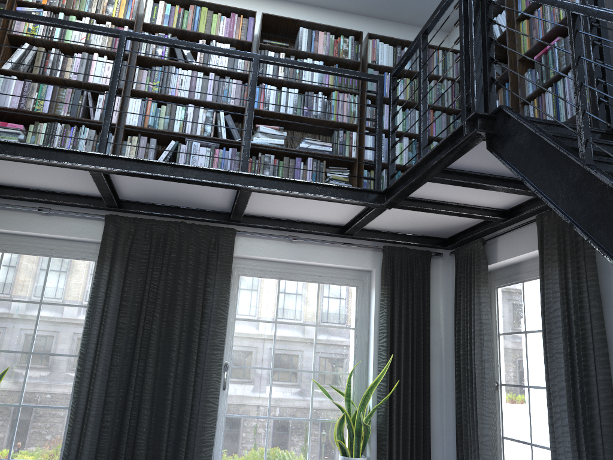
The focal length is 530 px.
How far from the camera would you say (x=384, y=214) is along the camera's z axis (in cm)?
379

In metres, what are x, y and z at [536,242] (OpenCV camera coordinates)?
(1.43, 0.21, 3.30)

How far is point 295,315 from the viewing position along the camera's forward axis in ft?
13.5

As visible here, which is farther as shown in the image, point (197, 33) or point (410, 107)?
point (410, 107)

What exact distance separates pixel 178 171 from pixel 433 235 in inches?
85.1

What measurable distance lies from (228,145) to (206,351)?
152 centimetres

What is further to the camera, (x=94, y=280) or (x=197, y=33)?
(x=197, y=33)

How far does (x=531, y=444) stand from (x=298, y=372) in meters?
1.64

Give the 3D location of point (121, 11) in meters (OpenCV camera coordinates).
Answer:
(-1.41, -1.51, 4.05)

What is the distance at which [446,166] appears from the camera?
2.66m

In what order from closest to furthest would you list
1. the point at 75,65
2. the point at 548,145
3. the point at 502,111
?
the point at 548,145, the point at 502,111, the point at 75,65

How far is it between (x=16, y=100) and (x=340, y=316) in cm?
285

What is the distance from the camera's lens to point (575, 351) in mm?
2715

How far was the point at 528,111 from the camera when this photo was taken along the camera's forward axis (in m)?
3.09

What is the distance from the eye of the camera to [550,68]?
6.44 feet

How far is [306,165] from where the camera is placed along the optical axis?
4.11m

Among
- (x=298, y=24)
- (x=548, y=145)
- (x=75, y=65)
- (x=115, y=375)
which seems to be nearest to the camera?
(x=548, y=145)

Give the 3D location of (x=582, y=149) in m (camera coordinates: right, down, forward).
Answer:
(0.89, -0.19, 1.72)

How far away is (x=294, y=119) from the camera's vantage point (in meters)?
4.17

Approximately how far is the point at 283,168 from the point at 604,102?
2.21 meters

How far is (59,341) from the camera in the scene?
3726mm

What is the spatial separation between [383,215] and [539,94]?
4.33ft
